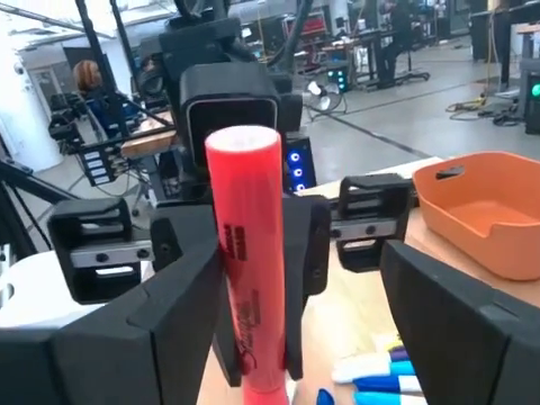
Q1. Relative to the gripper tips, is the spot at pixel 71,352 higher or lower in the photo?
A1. In the photo, the spot at pixel 71,352 appears lower than the gripper tips.

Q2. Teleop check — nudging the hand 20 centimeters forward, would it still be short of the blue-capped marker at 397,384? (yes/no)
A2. No.

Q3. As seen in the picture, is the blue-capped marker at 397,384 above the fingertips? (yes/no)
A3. No.

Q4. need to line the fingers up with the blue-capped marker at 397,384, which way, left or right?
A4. Looks like right.

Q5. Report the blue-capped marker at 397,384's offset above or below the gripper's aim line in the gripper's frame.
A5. Shift 19.5 centimeters down.

